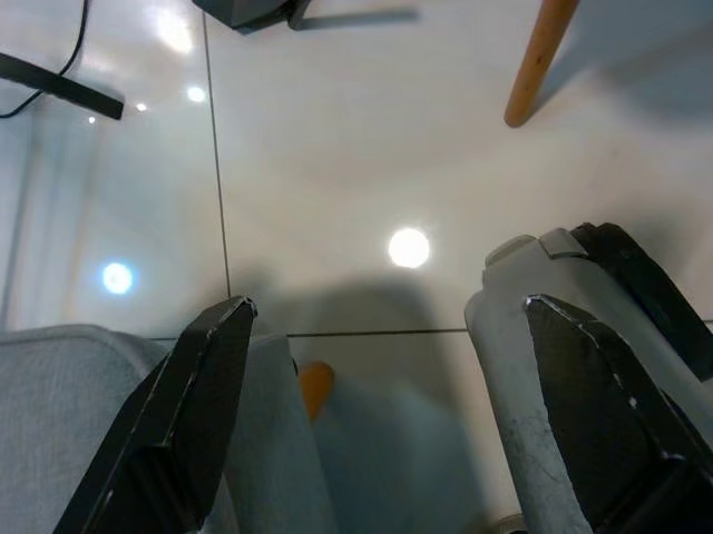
Q1. is the camera less than 30 cm away from the surface at [451, 140]
A1. No.

Q2. Quick one: depth of the surface at [676, 512]?
A2. About 6.6 cm.

Q3. Can you tell if the surface at [374, 100] is more than 30 cm away from the camera?
A3. Yes.

Q4. Which one is more in the foreground, the surface at [606, 482] or the surface at [114, 117]?
A4. The surface at [606, 482].

Q5. How far into the scene is the surface at [404, 157], counting from the camera?
A5. About 54.9 cm.

Q6. Length of the straight line joining the surface at [451, 140] and the surface at [114, 117]?
A6. About 51.7 cm.

